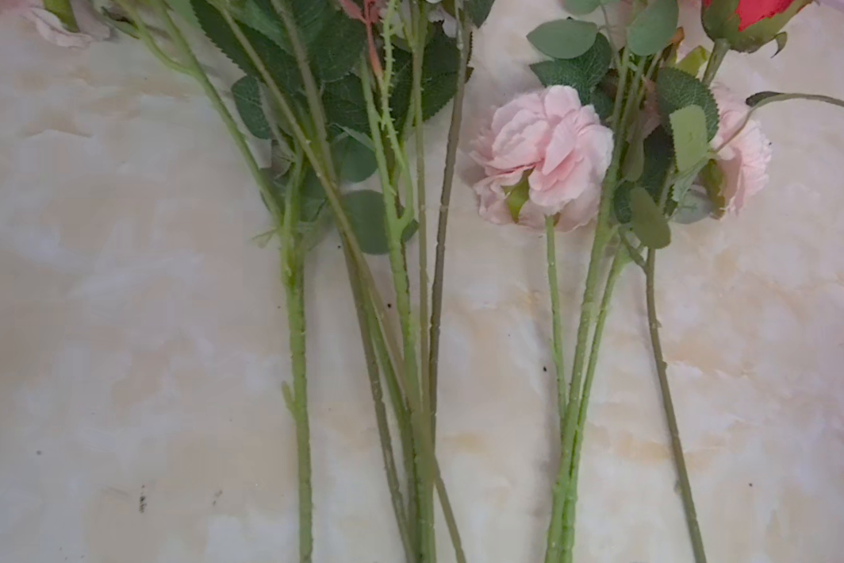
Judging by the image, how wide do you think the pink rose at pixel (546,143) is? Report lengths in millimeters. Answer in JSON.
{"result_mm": 67}

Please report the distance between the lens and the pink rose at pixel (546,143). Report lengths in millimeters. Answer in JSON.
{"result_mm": 250}

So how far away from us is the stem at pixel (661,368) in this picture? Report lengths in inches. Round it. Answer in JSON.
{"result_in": 11}

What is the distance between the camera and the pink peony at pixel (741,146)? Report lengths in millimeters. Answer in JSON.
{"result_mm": 273}

